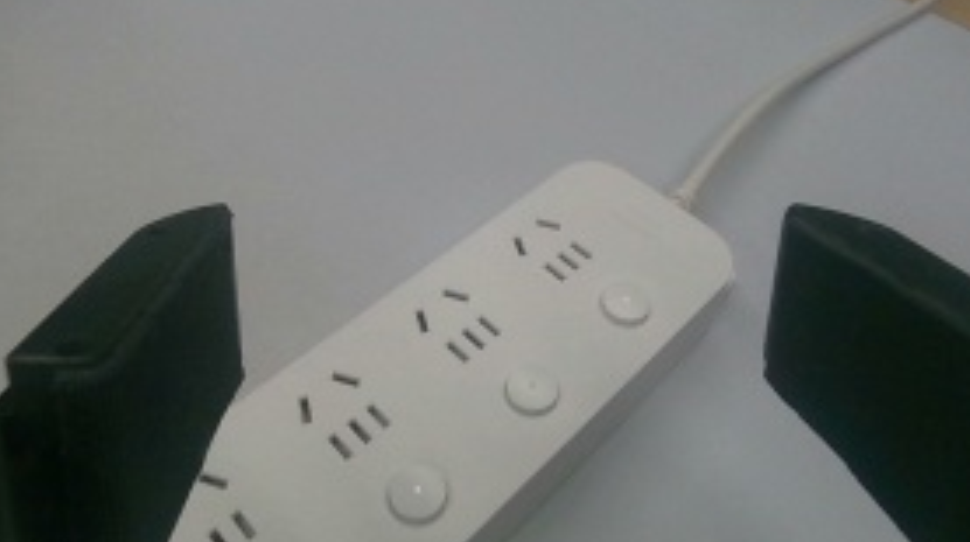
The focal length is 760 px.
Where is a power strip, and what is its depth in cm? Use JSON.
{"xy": [397, 449], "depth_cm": 19.6}
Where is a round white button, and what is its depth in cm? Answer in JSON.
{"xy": [418, 491], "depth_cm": 18.8}
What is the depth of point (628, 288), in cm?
23.1
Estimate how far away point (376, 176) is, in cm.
30.4
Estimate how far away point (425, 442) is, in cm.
19.7
